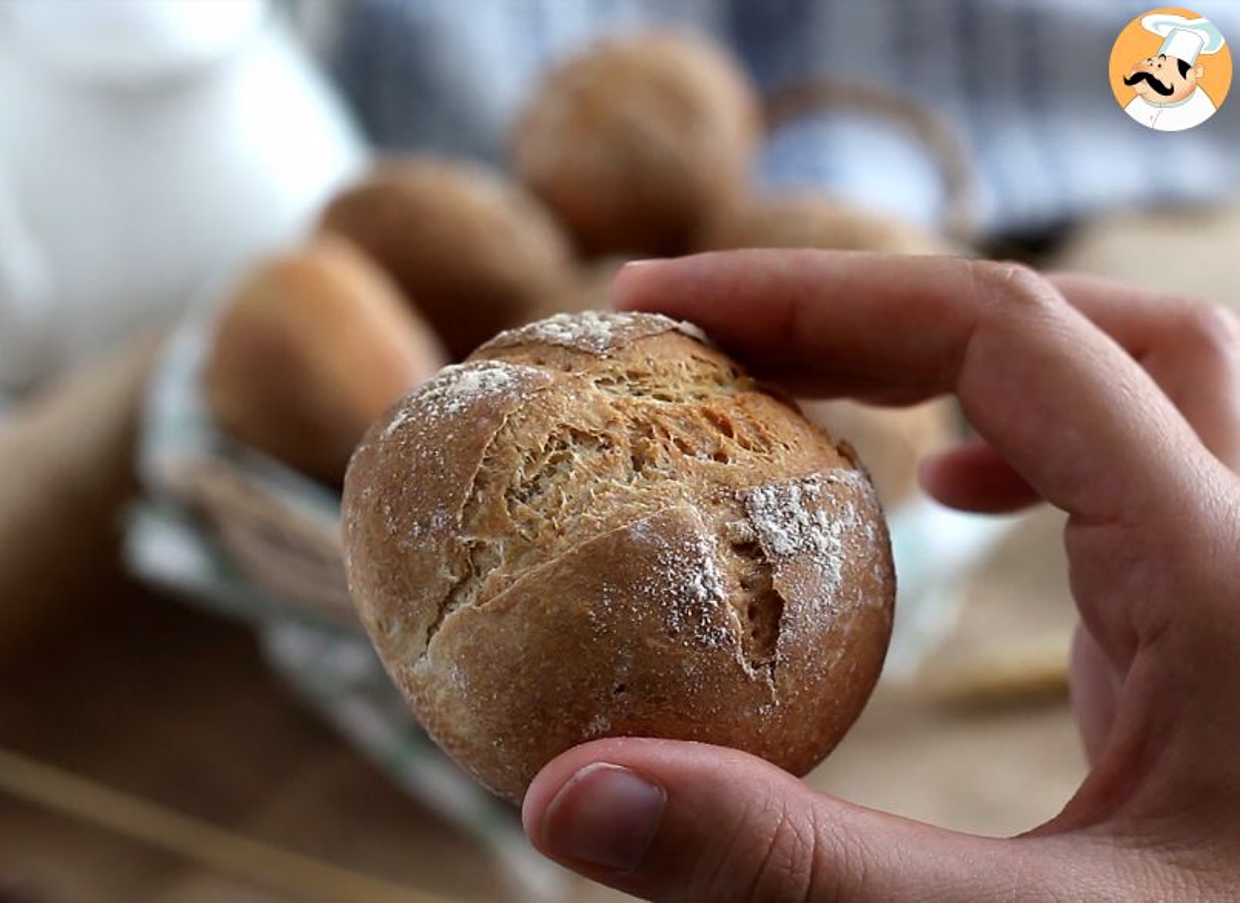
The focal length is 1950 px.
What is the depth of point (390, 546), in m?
0.25
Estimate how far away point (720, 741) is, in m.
0.24
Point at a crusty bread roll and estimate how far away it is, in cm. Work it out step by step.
Position in the image: (616, 553)
Edges: (344, 503), (889, 609)
Size in pixels = sqrt((889 - 344)^2 + (609 - 503)^2) = 555 px
Real size ≈ 7.0 cm
Depth = focal length * real size / size in pixels = 1950 * 7.0 / 555 = 24.6 cm
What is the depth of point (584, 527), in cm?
24.2
